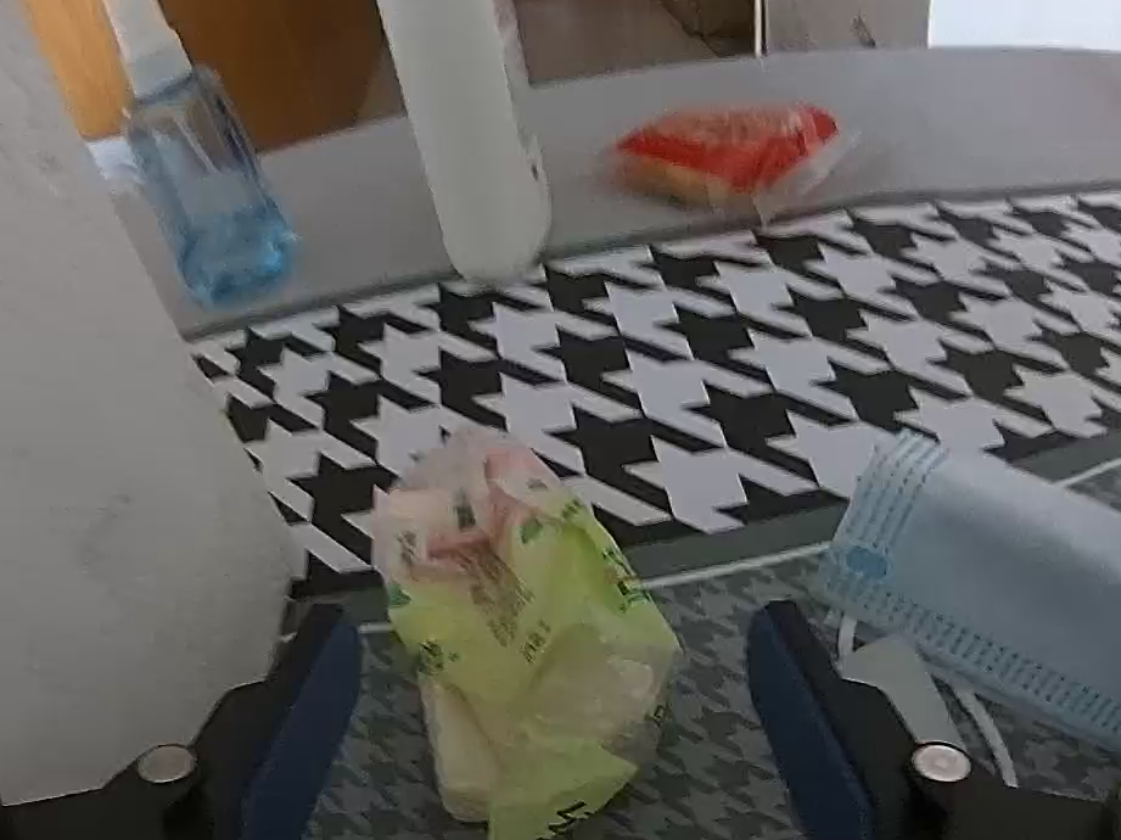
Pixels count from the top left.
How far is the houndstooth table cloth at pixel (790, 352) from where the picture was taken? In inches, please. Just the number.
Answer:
8.0
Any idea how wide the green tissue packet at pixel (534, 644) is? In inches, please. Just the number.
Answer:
1.8
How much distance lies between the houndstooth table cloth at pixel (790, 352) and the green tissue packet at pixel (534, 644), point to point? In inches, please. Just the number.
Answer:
4.7
